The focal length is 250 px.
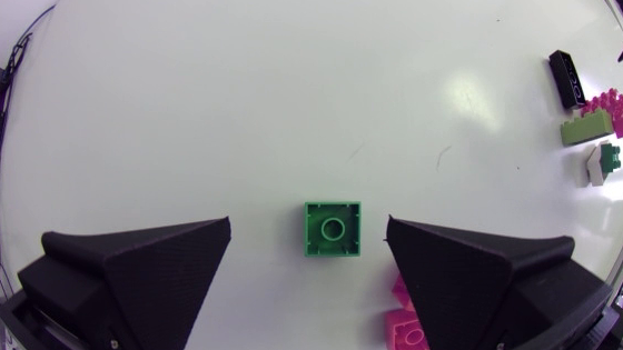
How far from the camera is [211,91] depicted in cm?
17.1

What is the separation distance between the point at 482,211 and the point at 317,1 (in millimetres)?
214

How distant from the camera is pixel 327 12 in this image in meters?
0.175

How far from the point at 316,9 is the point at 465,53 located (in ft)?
0.436

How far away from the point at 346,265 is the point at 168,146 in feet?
0.505

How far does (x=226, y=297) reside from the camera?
0.520 ft

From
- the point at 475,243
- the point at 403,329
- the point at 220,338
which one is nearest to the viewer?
the point at 475,243

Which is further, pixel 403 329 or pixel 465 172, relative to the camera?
pixel 465 172

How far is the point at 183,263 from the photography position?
7.1cm

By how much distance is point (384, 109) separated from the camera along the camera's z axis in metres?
0.166

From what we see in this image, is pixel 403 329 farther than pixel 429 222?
No

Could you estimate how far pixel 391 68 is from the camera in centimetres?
16.9

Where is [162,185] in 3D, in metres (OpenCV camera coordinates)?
(-0.111, 0.009, 0.167)

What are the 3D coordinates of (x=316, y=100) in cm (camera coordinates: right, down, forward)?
(0.4, -5.1, 16.8)

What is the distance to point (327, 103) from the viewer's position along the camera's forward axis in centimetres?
16.7

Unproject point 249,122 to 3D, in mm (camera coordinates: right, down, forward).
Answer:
(-43, -36, 168)

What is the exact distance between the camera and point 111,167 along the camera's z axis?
17.0cm

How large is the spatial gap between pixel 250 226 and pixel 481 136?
0.182 m

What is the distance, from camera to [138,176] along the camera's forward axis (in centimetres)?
16.8

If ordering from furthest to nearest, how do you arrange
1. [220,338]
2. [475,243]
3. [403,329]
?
[220,338]
[403,329]
[475,243]

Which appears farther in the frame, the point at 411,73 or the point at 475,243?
the point at 411,73

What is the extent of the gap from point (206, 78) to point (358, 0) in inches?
5.63

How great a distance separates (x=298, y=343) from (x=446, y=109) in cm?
20.3
